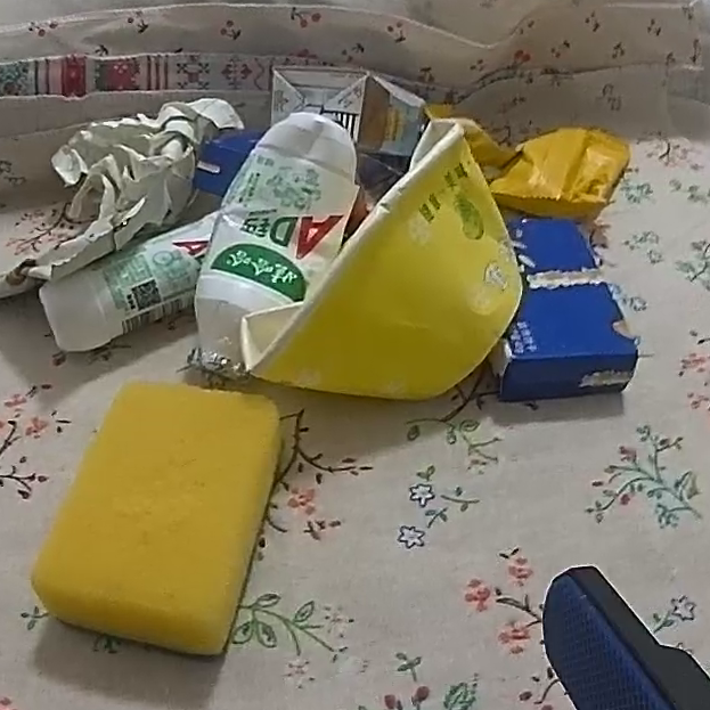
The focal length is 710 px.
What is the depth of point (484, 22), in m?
0.36
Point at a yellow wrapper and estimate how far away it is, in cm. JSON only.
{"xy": [564, 168], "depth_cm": 35.3}
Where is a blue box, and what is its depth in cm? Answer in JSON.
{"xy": [564, 327], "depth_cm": 26.2}
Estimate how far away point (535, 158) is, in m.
0.36
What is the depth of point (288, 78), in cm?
30.5
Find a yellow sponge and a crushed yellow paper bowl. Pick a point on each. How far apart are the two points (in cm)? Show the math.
Yellow sponge: at (160, 532), depth: about 20.6 cm
Crushed yellow paper bowl: at (399, 293), depth: about 23.6 cm
Offset in the image plane: about 10.8 cm
Depth offset = 23.6 - 20.6 = 3.0 cm
Distance = sqrt(offset in the image plane^2 + depth offset^2) = sqrt(10.8^2 + 3.0^2) = 11.2 cm
